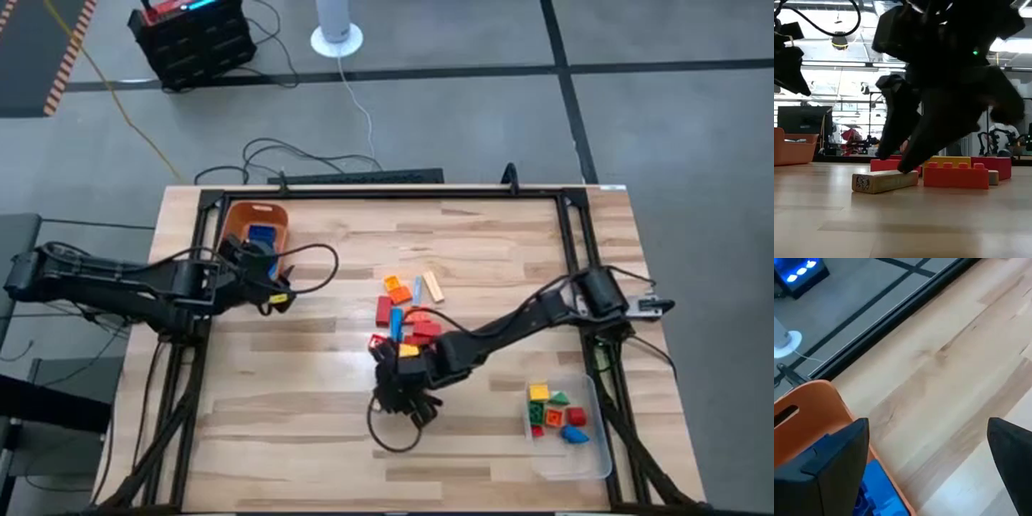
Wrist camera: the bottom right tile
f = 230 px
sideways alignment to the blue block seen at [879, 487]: 3 cm left.
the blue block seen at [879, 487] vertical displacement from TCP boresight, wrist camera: 9 cm down.
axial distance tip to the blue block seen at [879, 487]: 6 cm.
